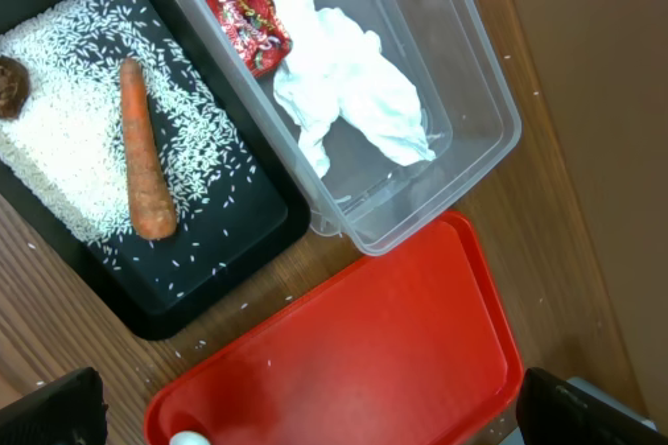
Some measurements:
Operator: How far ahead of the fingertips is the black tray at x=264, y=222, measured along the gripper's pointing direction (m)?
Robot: Around 0.308m to go.
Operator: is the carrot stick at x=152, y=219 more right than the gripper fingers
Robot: No
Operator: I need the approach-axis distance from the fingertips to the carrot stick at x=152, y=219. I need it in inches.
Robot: Approximately 9.6in.
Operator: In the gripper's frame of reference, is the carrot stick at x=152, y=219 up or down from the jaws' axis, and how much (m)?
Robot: Move 0.065m down.
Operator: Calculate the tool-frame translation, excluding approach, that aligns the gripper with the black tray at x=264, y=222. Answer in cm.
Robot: You'd move 4.8cm to the left and 9.6cm down.
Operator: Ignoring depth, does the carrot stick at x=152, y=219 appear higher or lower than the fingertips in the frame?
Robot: In the frame, the carrot stick at x=152, y=219 appears higher than the fingertips.
